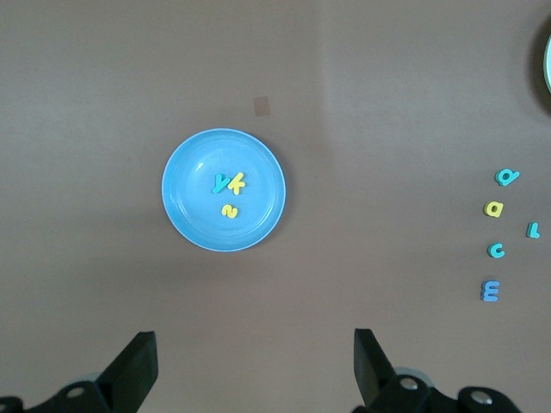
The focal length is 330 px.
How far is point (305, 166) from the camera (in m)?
0.547
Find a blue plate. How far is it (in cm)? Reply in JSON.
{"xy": [200, 200], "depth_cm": 55.1}
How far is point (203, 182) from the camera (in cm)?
54.7
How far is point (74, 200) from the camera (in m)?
0.560
